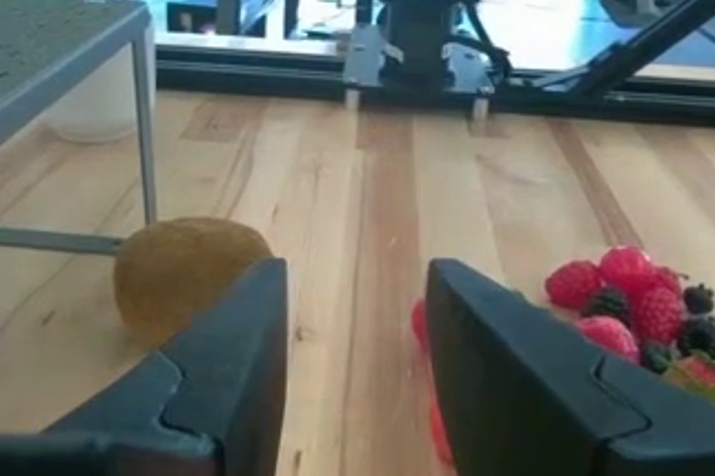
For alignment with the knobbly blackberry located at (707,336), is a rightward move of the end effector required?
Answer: Yes.
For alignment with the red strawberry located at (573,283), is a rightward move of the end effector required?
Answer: Yes.
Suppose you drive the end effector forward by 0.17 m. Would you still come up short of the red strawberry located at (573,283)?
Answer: Yes.
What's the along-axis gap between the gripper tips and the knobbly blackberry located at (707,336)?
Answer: 180 mm along the approach axis.
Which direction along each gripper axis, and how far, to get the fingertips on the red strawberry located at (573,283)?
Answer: Move 123 mm to the right, 123 mm down and 221 mm forward.
